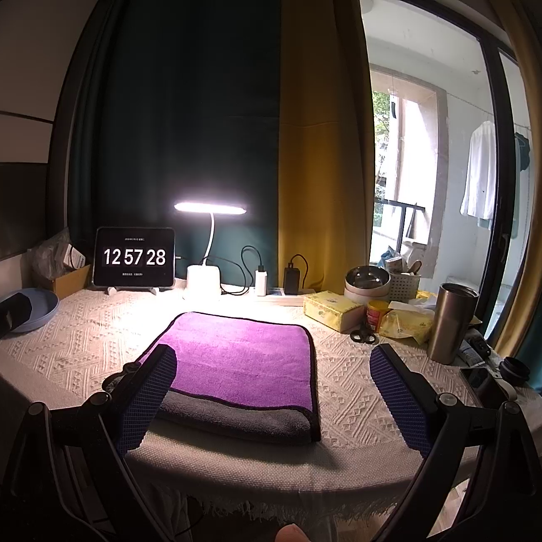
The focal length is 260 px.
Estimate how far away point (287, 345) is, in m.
0.48
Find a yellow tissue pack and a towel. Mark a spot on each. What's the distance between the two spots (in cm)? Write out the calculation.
Yellow tissue pack: pixel (330, 309), depth ≈ 55.8 cm
Towel: pixel (245, 381), depth ≈ 36.9 cm
Gap in the image plane ≈ 19.1 cm
Depth gap = 55.8 - 36.9 = 18.9 cm
Distance = sqrt(gap in the image plane^2 + depth gap^2) = sqrt(19.1^2 + 18.9^2) = 26.9 cm
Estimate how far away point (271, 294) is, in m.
0.69
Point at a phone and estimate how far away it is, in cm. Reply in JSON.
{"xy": [479, 381], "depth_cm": 32.3}
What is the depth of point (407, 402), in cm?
7.4
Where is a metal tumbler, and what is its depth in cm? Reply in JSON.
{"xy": [455, 303], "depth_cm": 38.2}
